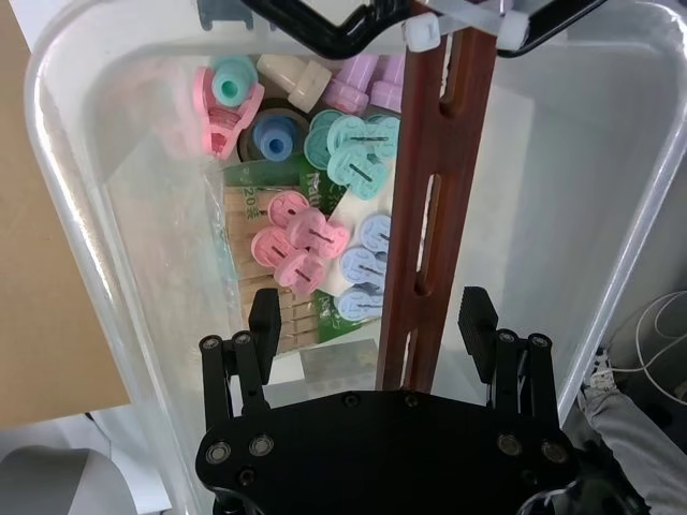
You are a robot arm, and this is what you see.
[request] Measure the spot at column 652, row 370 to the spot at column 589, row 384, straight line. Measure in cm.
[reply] 20.0 centimetres.
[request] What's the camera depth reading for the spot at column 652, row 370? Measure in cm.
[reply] 133.9 centimetres.
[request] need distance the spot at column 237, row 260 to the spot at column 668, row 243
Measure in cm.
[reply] 129.6 centimetres.
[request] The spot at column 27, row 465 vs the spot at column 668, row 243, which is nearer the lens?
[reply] The spot at column 27, row 465.
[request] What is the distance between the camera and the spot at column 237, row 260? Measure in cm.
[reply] 26.9 centimetres.
